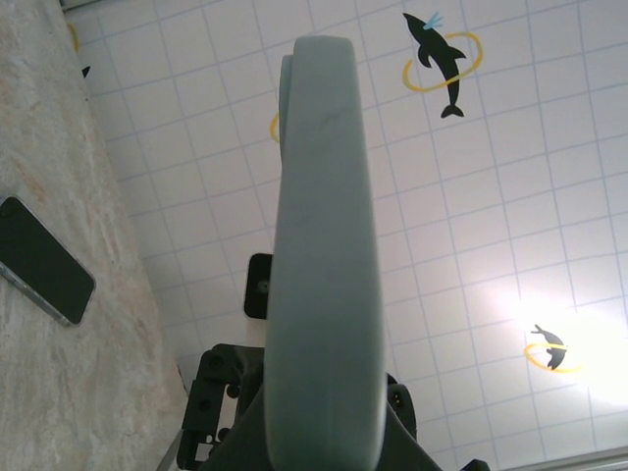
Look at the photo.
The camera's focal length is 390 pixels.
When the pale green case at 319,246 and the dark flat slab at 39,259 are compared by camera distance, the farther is the dark flat slab.
